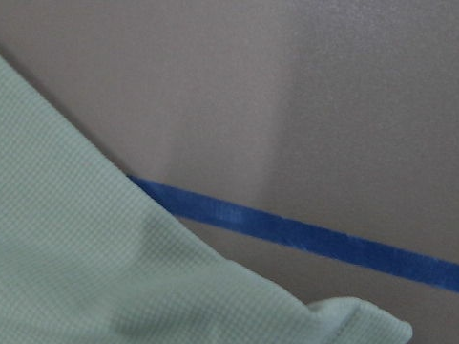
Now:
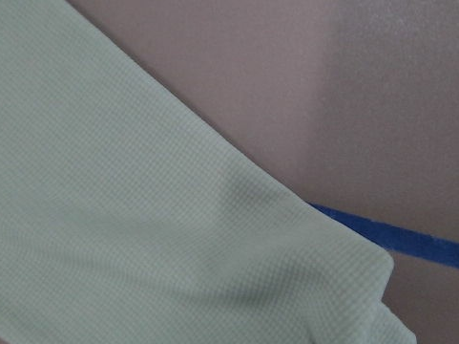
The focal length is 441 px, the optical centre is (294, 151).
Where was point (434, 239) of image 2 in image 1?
[350, 238]
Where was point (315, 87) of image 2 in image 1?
[222, 67]
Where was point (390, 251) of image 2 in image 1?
[302, 252]
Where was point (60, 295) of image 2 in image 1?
out of view
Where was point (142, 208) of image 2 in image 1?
[18, 204]
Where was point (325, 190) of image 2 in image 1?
[232, 183]
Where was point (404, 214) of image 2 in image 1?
[317, 210]
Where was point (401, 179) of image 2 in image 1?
[315, 171]
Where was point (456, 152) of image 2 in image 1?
[375, 142]
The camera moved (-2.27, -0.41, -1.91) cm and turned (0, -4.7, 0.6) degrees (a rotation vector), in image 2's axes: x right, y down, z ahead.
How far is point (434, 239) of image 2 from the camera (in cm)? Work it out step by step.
In image 1: (350, 238)
Lens distortion: small
Corrected for the turn = (350, 238) rotated by (0, 4.7, -0.6) degrees = (388, 238)
Parallax in x = 388 − 434 = -46 px
Pixels from centre = 388 − 294 = 94 px
Depth = (focal length × move right − pixels from centre × move ahead) ÷ parallax = (441 × (-2.27) − 94 × (-1.91)) ÷ (-46) = (-1001.07 − (-179.54)) ÷ (-46) = -821.53 ÷ (-46) = 17.9 cm
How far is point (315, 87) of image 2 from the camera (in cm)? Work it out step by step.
In image 1: (222, 67)
Lens distortion: small
Corrected for the turn = (222, 67) rotated by (0, 4.7, -0.6) degrees = (258, 68)
Parallax in x = 258 − 315 = -57 px
Pixels from centre = 258 − 294 = -36 px
Depth = (focal length × move right − pixels from centre × move ahead) ÷ parallax = (441 × (-2.27) − (-36) × (-1.91)) ÷ (-57) = (-1001.07 − 68.76) ÷ (-57) = -1069.83 ÷ (-57) = 18.8 cm
